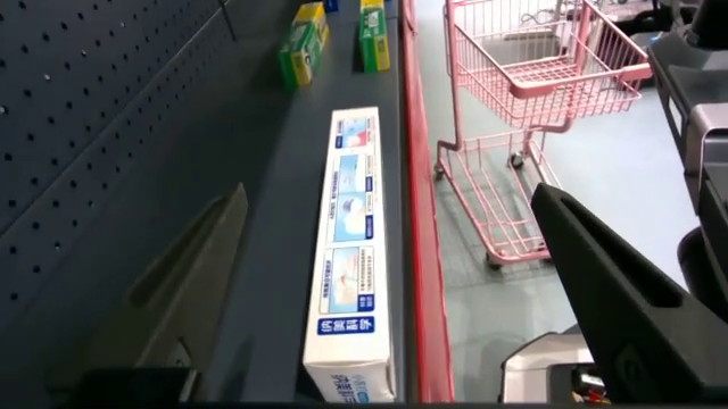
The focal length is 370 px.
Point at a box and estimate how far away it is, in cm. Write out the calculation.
Pixel: (372, 21)
Endpoints: (358, 36), (385, 34)
Size in pixels = √((385 − 358)² + (36 − 34)²) = 27 px
True size ≈ 3.7 cm
Depth = focal length × true size ÷ size in pixels = 370 × 3.7 ÷ 27 = 50.7 cm
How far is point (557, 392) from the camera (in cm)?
83.4
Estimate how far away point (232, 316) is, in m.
0.270
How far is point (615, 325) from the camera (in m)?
0.086
